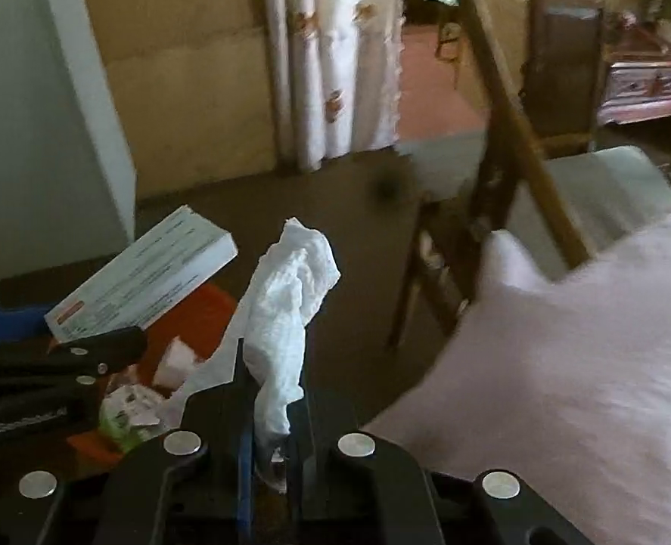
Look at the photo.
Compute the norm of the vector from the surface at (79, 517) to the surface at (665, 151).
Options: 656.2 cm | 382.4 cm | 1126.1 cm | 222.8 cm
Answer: 222.8 cm
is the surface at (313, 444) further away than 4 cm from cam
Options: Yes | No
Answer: Yes
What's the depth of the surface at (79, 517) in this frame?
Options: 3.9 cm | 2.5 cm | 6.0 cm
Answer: 6.0 cm
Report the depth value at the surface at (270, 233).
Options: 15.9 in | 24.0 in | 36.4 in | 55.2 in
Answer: 55.2 in
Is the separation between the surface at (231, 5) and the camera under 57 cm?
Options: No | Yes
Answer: No
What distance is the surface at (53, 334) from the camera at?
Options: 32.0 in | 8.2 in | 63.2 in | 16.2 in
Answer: 8.2 in
